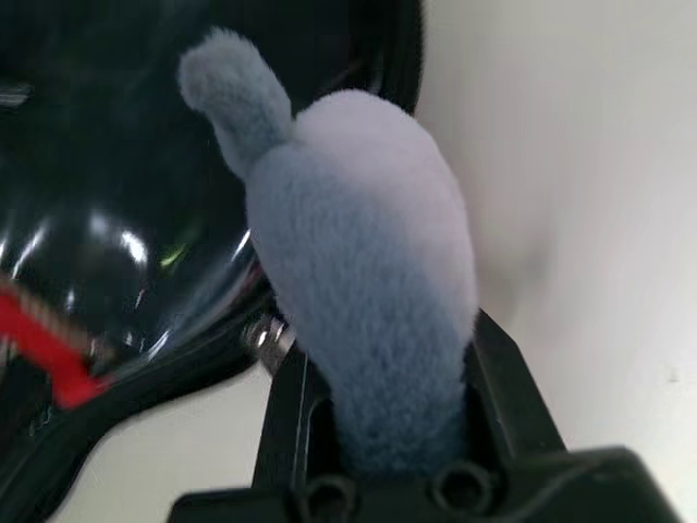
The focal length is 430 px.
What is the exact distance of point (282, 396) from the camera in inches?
2.66

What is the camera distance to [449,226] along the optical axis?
63mm

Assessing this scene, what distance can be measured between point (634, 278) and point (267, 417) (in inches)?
4.40

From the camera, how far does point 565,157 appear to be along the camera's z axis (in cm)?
12.0

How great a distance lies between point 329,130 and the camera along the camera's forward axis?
68 mm

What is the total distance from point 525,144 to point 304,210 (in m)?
0.09

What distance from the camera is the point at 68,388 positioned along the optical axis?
129 mm

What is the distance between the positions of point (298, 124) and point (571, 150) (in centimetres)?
8.8

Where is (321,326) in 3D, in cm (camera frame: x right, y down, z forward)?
(-0.3, 0.9, 5.9)

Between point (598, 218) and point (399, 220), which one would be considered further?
point (598, 218)

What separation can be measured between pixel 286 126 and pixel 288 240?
0.02 meters

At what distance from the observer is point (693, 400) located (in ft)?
0.41

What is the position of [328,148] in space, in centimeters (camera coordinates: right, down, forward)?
(-0.2, -1.7, 6.4)

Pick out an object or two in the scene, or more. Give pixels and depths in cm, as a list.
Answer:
- grey fluffy tag [359, 316]: 5.7 cm

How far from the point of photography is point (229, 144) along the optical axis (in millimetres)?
69

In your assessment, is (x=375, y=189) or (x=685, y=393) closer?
(x=375, y=189)

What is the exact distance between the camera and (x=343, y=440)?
0.206 ft
